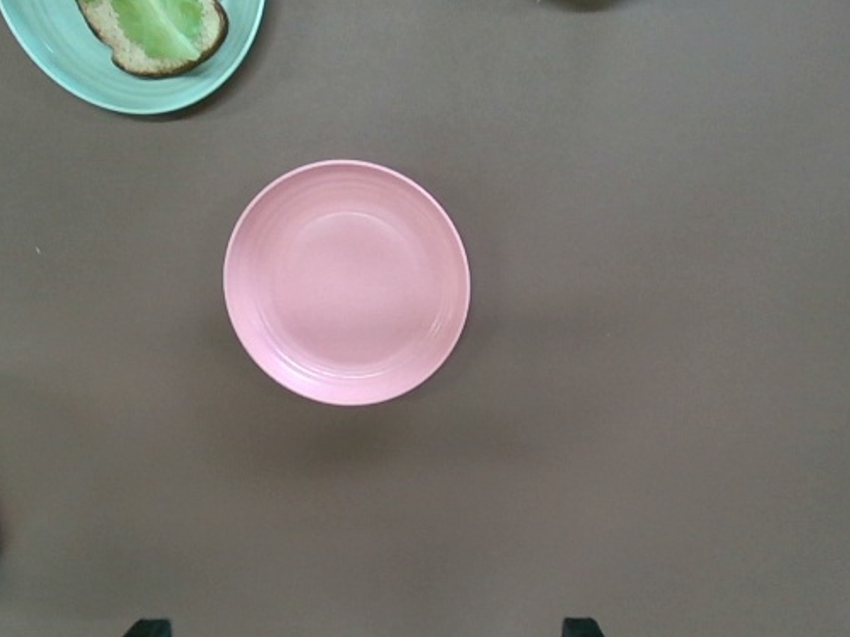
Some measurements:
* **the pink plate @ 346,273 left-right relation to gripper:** left
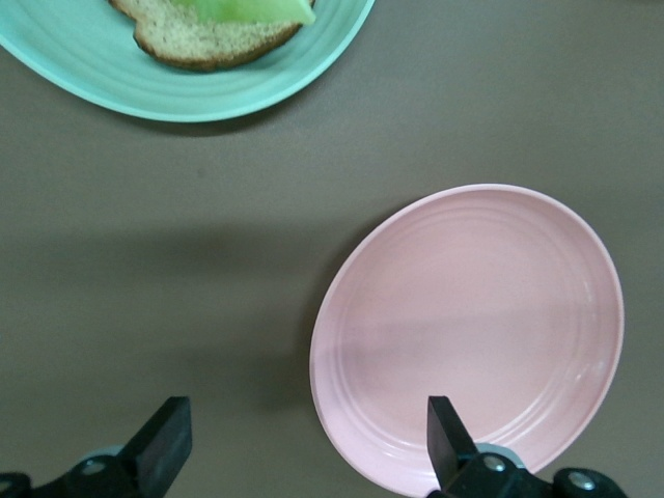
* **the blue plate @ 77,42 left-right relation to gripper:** left
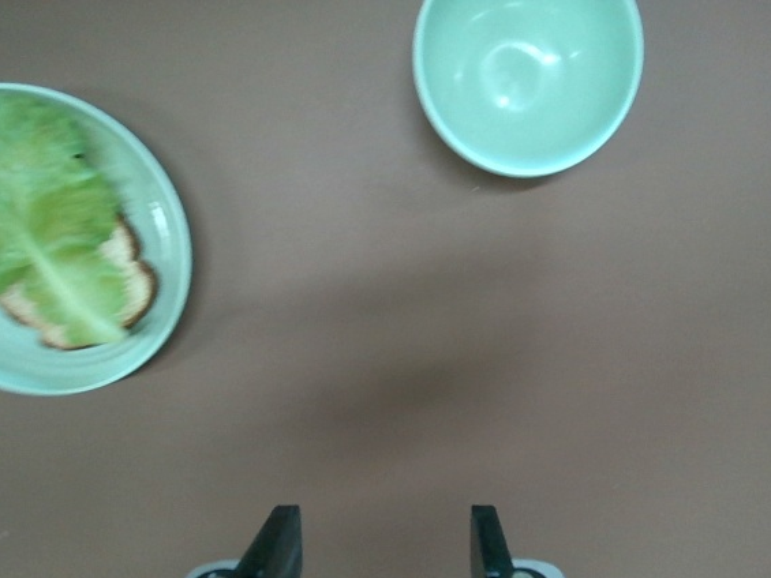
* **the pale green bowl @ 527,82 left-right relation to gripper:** right
